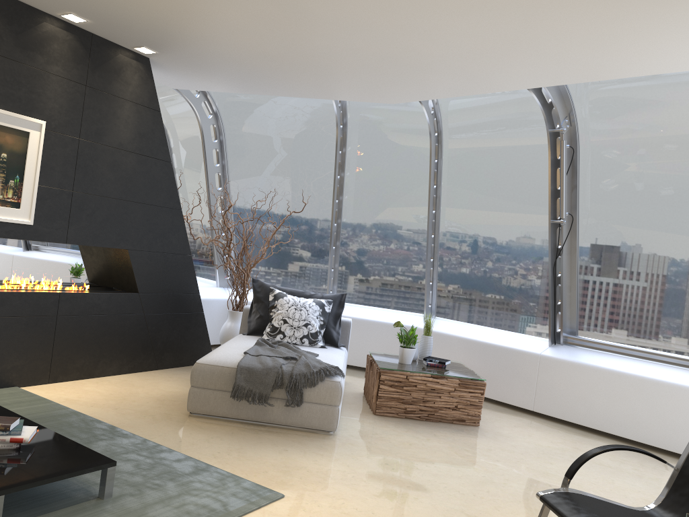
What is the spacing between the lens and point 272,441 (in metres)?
4.19

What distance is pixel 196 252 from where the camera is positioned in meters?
7.44

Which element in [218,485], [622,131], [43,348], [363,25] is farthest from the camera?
[622,131]

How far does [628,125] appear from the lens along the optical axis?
5.42 metres

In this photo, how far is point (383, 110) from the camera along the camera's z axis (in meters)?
6.82

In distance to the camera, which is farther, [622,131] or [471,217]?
[471,217]

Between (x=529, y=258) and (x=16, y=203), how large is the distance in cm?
488

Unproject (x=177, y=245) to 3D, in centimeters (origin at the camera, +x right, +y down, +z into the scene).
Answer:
(-166, -13, 592)

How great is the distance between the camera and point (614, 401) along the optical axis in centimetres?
543

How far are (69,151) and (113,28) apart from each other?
103cm

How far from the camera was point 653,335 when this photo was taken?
5.68 meters

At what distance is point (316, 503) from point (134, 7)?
3.51 meters

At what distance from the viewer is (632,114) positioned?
5.35 metres

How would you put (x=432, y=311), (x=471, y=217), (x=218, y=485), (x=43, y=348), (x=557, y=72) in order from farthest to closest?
1. (x=432, y=311)
2. (x=471, y=217)
3. (x=43, y=348)
4. (x=557, y=72)
5. (x=218, y=485)

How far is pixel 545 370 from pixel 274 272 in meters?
3.63

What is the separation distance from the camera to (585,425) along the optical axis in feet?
18.4

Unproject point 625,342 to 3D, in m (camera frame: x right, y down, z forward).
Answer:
(2.77, 0.83, 5.88)

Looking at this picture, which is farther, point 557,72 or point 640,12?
point 557,72

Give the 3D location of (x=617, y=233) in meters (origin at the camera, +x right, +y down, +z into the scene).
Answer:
(2.62, -0.24, 5.72)

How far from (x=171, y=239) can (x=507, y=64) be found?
3.47 meters

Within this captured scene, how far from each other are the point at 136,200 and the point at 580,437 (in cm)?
455

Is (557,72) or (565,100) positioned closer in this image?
(557,72)

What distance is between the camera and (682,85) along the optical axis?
194 inches
